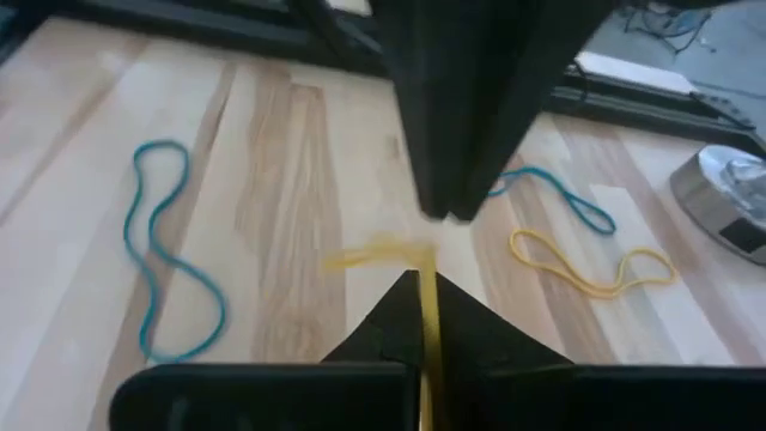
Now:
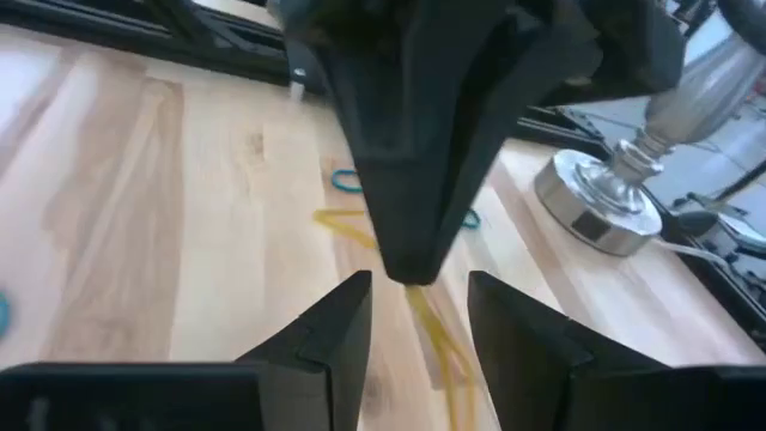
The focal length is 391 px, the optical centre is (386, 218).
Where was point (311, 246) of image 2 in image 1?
[454, 251]
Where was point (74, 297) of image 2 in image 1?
[268, 296]
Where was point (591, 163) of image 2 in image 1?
[748, 162]
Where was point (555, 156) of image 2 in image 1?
[700, 153]
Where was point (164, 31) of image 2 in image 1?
[302, 36]
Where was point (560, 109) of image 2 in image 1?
[699, 95]
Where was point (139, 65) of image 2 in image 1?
[284, 71]
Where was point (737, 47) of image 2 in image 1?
out of view
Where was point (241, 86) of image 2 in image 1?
[371, 87]
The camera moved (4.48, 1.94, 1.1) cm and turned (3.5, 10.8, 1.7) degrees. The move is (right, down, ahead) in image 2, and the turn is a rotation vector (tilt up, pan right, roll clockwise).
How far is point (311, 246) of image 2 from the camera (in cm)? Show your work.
In image 1: (454, 251)
Lens distortion: small
Corrected for the turn = (454, 251) rotated by (-3.5, -10.8, -1.7) degrees = (381, 274)
Parallax in x = 381 - 311 = 70 px
Pixels from centre = 381 - 386 = -5 px
Depth = (focal length * move right - pixels from centre * move ahead) / parallax = (391 * 4.48 - (-5) * 1.1) / 70 = (1751.68 - (-5.5)) / 70 = 1757.18 / 70 = 25.1 cm
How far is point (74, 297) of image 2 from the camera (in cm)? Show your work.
In image 1: (268, 296)
Lens distortion: small
Corrected for the turn = (268, 296) rotated by (-3.5, -10.8, -1.7) degrees = (182, 334)
Parallax in x = 182 - 74 = 108 px
Pixels from centre = 182 - 386 = -204 px
Depth = (focal length * move right - pixels from centre * move ahead) / parallax = (391 * 4.48 - (-204) * 1.1) / 108 = (1751.68 - (-224.4)) / 108 = 1976.08 / 108 = 18.3 cm
